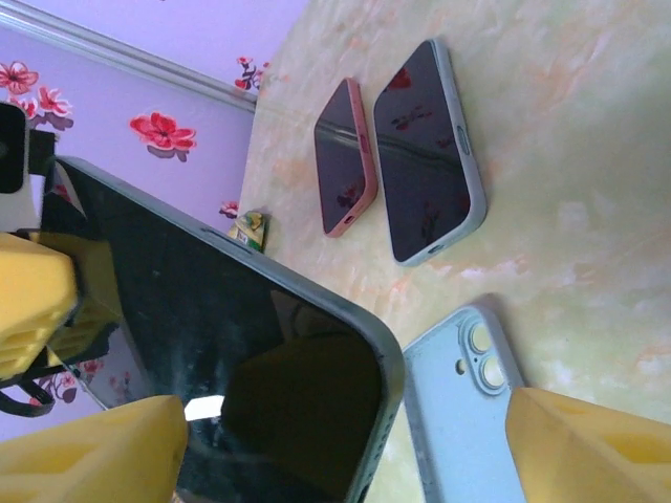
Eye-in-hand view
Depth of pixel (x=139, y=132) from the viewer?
roughly 751 millimeters

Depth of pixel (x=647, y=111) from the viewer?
roughly 157 millimeters

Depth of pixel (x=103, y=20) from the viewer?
roughly 677 millimeters

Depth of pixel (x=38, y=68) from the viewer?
roughly 685 millimeters

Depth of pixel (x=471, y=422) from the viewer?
roughly 196 millimeters

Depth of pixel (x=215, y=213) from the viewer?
roughly 799 millimeters

